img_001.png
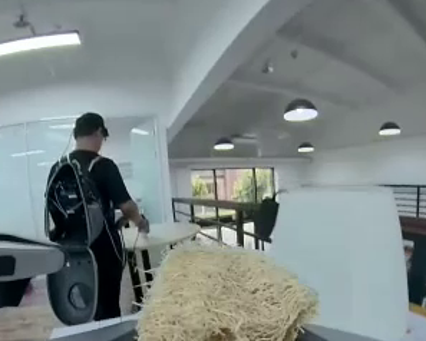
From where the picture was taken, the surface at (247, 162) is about 6.4 m away.
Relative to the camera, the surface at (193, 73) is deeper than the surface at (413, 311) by 1.9 m.
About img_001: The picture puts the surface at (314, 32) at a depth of 3.1 m.
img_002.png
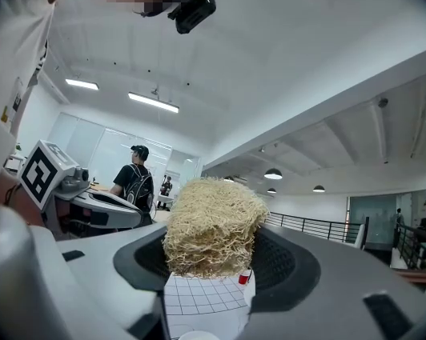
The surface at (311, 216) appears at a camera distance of 4.4 m.
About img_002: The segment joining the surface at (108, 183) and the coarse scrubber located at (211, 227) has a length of 4.0 m.
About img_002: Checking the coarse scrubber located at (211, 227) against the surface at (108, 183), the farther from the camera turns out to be the surface at (108, 183).
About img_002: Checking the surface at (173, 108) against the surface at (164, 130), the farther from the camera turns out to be the surface at (164, 130).
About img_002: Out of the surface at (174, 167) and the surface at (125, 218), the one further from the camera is the surface at (174, 167).
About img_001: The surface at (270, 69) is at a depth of 3.2 m.
